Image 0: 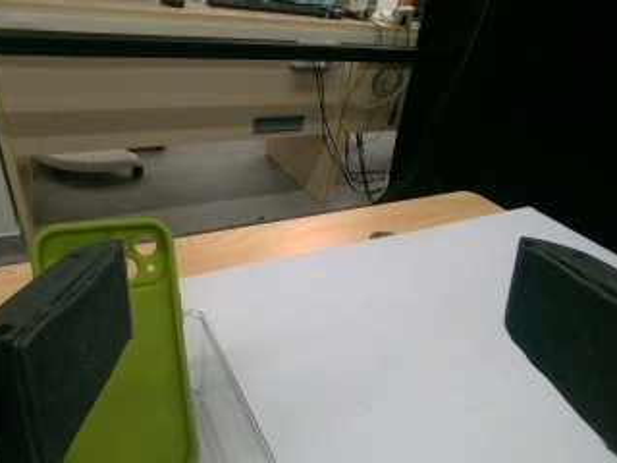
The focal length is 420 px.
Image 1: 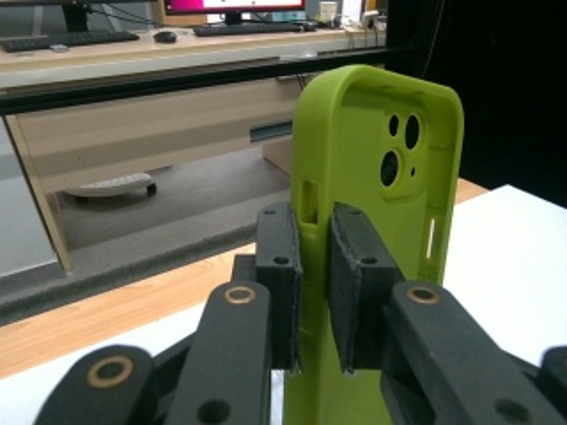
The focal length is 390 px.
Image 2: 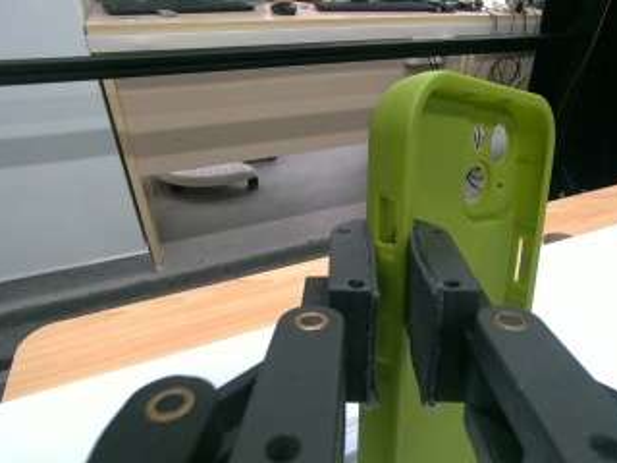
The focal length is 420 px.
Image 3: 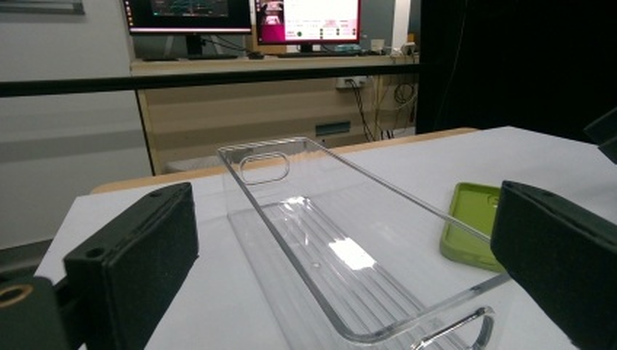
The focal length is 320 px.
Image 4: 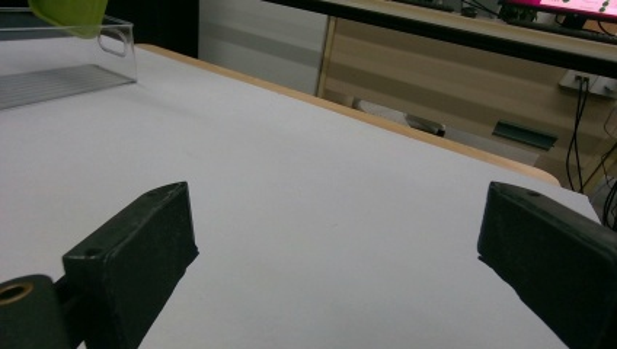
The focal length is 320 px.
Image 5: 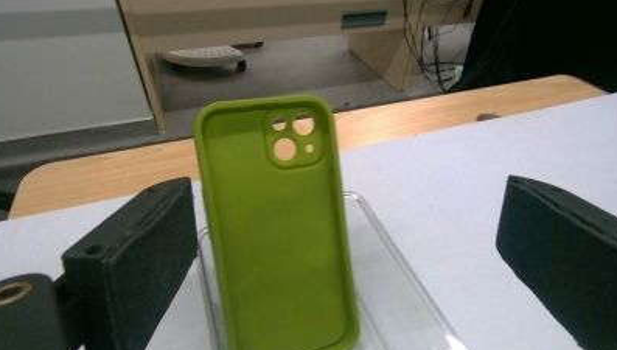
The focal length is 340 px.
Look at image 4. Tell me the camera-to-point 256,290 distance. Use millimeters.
about 184 millimetres
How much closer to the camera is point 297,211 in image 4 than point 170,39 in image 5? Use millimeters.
952 millimetres
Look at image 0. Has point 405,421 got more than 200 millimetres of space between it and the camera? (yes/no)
yes
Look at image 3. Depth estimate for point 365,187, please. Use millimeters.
about 253 millimetres
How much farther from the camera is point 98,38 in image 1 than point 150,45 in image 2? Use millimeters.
243 millimetres
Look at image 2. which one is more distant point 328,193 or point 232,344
point 328,193
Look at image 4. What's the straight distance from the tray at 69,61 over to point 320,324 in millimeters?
about 386 millimetres
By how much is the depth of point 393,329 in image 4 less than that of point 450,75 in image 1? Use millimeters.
1264 millimetres
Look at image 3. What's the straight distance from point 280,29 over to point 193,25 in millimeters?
about 464 millimetres
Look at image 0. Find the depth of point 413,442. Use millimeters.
about 291 millimetres
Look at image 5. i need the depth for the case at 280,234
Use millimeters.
about 192 millimetres
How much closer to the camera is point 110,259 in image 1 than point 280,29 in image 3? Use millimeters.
303 millimetres
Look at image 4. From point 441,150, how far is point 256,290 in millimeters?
about 301 millimetres
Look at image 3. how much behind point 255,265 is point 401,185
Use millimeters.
about 161 millimetres
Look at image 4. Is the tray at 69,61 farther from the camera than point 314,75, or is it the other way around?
point 314,75
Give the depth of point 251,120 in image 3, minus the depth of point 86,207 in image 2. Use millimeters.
249 millimetres
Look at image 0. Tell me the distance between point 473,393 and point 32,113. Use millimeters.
about 1309 millimetres
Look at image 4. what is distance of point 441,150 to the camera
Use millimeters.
about 392 millimetres
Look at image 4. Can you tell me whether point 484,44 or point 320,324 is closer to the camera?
point 320,324
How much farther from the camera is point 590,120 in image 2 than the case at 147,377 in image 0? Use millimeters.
1060 millimetres
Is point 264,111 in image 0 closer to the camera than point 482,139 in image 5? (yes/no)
no
